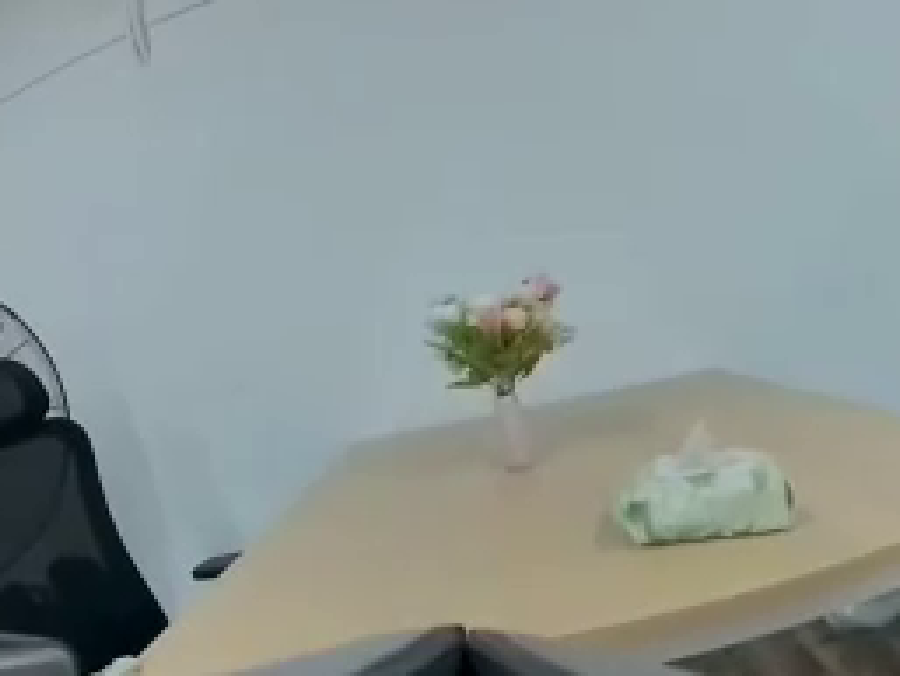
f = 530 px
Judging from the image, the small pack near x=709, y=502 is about 0.159 m long.
